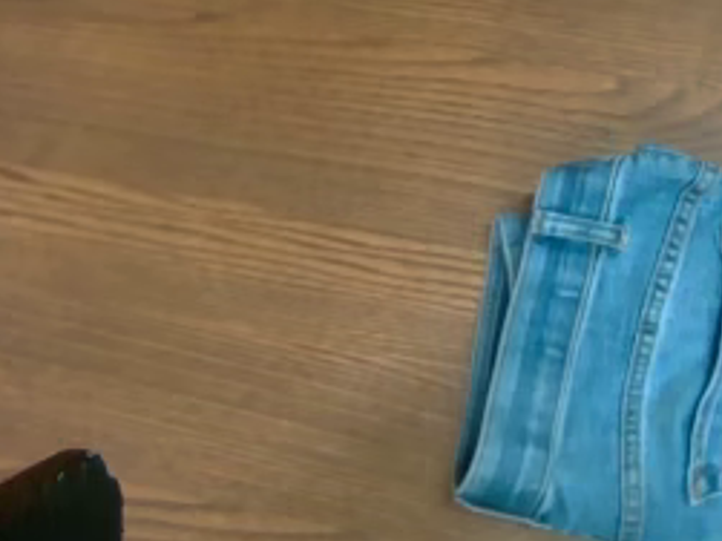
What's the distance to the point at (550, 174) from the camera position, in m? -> around 0.531 m
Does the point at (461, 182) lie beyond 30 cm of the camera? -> yes
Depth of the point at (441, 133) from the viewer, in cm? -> around 56.5 cm
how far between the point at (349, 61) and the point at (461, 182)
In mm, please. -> around 108 mm
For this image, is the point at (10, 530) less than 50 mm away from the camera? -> no
